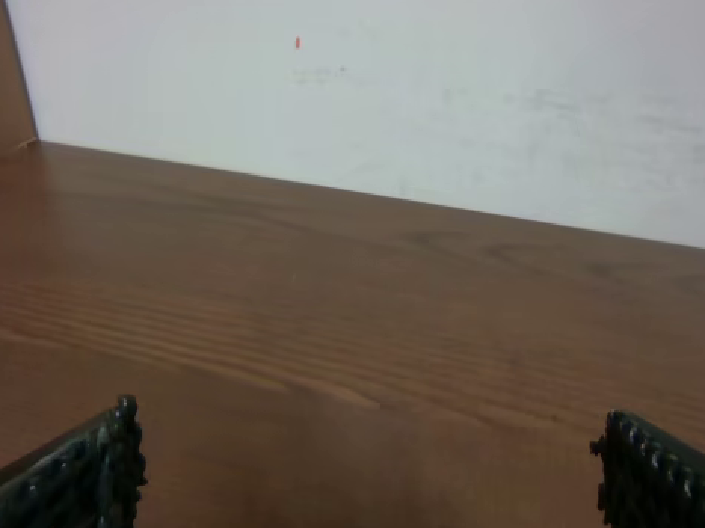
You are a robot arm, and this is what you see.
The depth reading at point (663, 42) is 491 millimetres.
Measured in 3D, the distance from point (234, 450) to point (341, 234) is 281 millimetres.
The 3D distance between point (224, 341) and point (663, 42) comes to 526 millimetres.
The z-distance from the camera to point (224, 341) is 366 millimetres.
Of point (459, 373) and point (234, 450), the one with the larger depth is point (459, 373).
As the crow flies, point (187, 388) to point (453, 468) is 175 millimetres.
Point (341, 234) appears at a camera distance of 525 millimetres.
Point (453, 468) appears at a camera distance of 286 millimetres.
